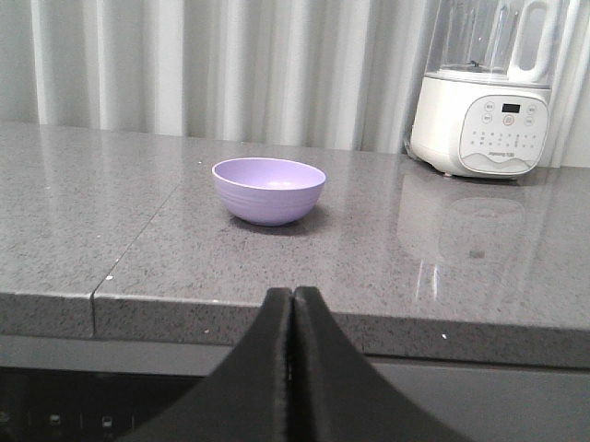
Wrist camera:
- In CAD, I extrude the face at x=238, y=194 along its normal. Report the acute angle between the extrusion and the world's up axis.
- 74 deg
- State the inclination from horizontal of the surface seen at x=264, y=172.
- 68 deg
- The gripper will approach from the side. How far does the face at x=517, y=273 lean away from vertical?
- 90 deg
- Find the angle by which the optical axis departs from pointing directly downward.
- 69 deg
